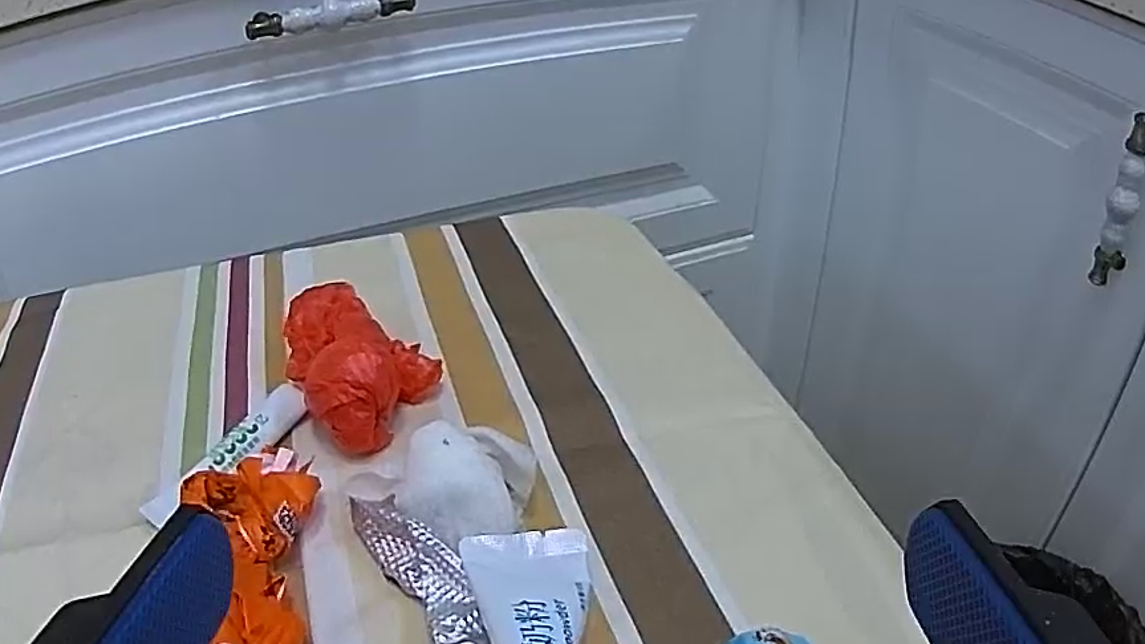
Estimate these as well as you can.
The crumpled tissue near (450, 469) — how wide is it in reality?
=> 2 inches
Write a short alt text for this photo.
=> Crumpled wrappers and tubes on a striped tablecloth
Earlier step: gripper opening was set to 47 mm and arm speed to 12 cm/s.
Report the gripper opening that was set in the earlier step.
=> 47 mm
If I drew a straight line from the knotted orange bag near (357, 363) to the foil blister strip near (423, 575), how long would it be?
=> 4 inches
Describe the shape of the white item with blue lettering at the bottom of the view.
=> A flattened tube with a wide, flat end
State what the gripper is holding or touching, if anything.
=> The gripper's jaws are open and it isn't holding anything.
